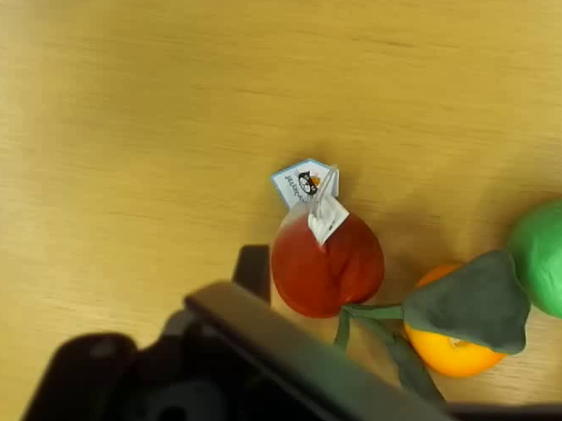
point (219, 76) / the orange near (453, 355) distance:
9.9 inches
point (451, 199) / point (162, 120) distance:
8.6 inches
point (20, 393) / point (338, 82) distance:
15.0 inches
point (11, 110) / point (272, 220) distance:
8.5 inches
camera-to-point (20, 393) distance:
21.8 inches
